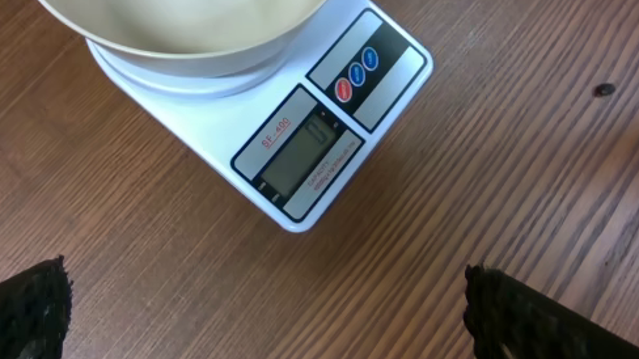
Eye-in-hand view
<question>Determine how far the end effector tips are from the white scale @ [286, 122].
A) 34.6 cm
B) 17.1 cm
C) 69.7 cm
D) 140.5 cm</question>
<answer>B</answer>
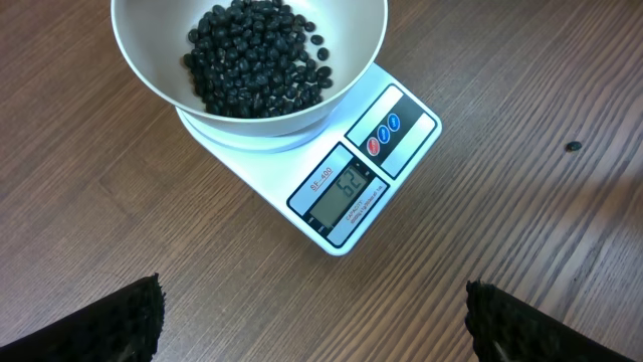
<question>Determine how far the end effector tips are from the white bowl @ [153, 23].
A) 37.4 cm
B) 64.0 cm
C) 21.9 cm
D) 109.3 cm</question>
<answer>C</answer>
